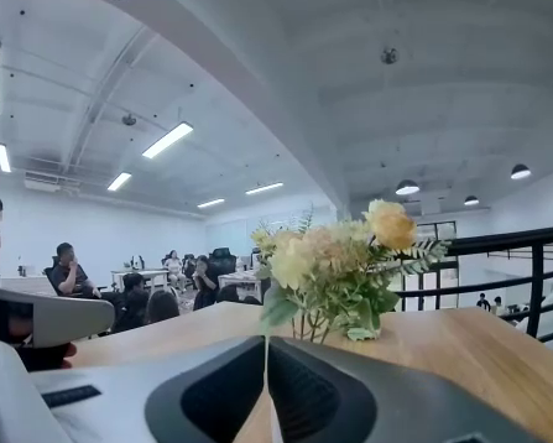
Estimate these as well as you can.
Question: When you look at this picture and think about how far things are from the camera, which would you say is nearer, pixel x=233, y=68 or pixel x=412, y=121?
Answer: pixel x=233, y=68

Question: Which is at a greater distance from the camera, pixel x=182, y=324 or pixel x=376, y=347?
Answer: pixel x=182, y=324

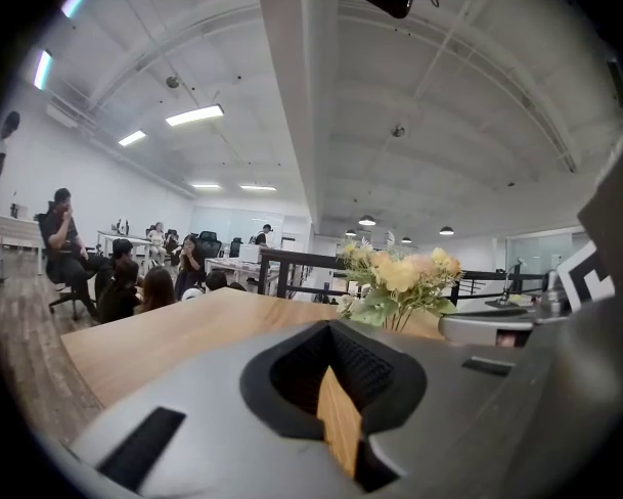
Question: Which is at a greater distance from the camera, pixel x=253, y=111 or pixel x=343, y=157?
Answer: pixel x=343, y=157

